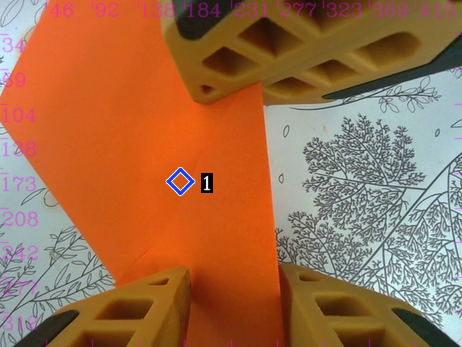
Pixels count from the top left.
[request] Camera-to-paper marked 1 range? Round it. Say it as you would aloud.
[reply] four inches
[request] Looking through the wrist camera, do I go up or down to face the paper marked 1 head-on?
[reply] up
